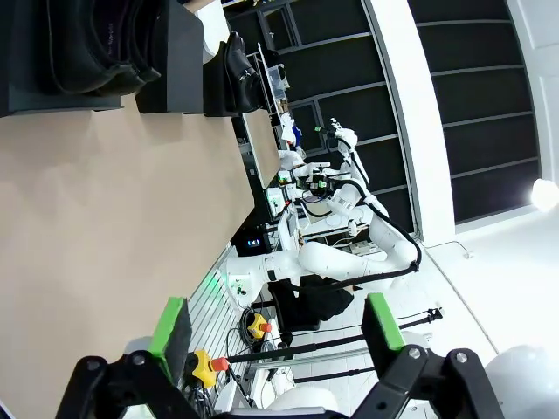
From the camera's point of view, is point (x=372, y=162) or point (x=232, y=224) farther away?
point (x=372, y=162)
From the camera's point of view, is point (x=404, y=107) or point (x=340, y=267) farther away?
point (x=404, y=107)
From the camera's point of view, is point (x=286, y=173) or point (x=45, y=244) farther away?
point (x=286, y=173)
How far does point (x=445, y=278) lie from the point of view of this shot (m)? Just the number.
3.27
Report the point-to-point distance between point (x=45, y=244) and point (x=340, y=267). Answer in m. Just the number.
0.93
